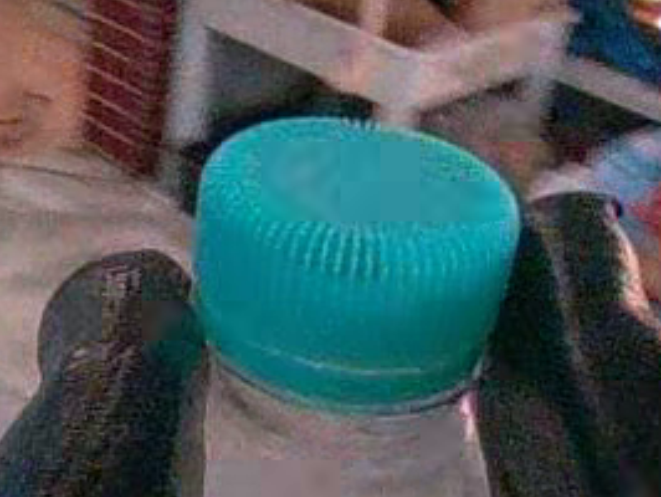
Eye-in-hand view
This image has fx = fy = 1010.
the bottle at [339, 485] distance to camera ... 96 millimeters
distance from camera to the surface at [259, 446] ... 93 millimeters
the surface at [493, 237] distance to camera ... 87 millimeters
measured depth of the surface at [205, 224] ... 91 millimeters
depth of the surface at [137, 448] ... 68 millimeters
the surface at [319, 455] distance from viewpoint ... 94 millimeters
